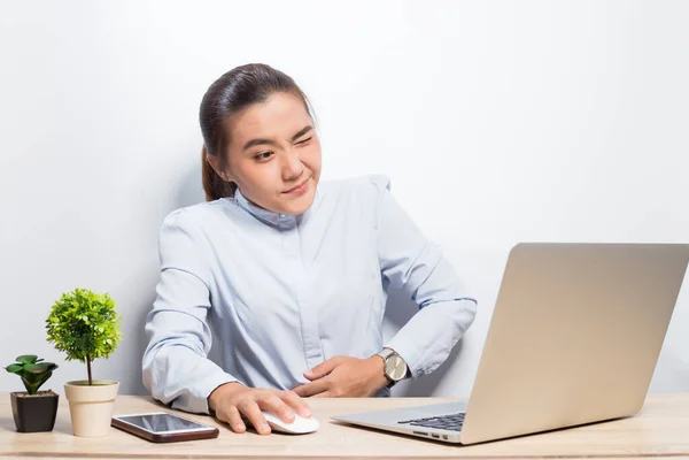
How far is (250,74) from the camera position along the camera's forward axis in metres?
1.86

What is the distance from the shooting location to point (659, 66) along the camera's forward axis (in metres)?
2.19

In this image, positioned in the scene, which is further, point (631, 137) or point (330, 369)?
point (631, 137)

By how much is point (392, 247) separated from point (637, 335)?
97 cm

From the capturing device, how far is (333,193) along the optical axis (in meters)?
2.07

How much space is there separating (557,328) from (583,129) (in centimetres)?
126

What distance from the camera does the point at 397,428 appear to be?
107 cm

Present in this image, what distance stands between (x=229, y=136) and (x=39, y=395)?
861 millimetres

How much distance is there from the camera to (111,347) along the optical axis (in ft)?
3.62

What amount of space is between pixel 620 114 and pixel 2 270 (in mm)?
1578

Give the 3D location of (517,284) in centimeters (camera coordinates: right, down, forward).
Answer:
(19, 6, 95)

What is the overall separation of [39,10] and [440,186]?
42.0 inches

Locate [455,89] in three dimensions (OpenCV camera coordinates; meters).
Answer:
(0.28, -0.35, 2.17)

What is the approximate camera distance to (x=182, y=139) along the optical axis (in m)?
2.13

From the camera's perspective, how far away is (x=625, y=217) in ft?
7.21

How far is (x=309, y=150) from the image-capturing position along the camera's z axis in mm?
1839

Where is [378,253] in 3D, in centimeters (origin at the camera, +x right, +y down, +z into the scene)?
(8, 6, 209)

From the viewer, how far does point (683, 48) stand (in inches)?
86.4

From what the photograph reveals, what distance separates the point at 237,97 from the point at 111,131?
44cm
